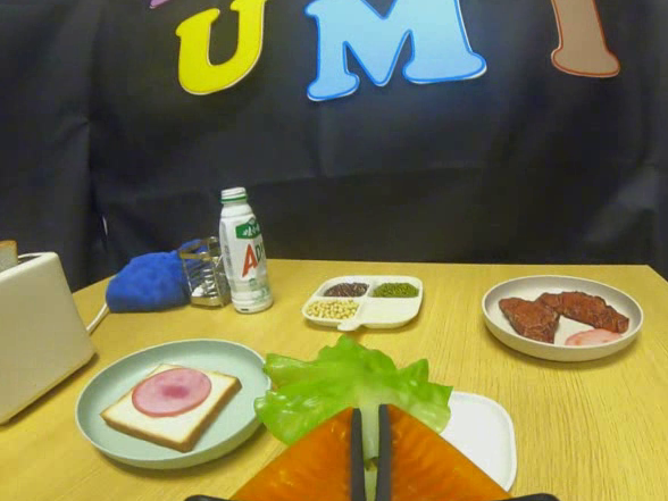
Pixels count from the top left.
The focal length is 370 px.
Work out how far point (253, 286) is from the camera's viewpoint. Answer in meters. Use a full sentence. In this image, the depth of point (253, 286) is roughly 0.542 meters.
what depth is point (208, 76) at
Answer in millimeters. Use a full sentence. The distance from the camera to point (208, 76) is 760 millimeters.
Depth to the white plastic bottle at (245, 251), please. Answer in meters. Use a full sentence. The estimated depth of the white plastic bottle at (245, 251) from the camera is 0.525 meters.
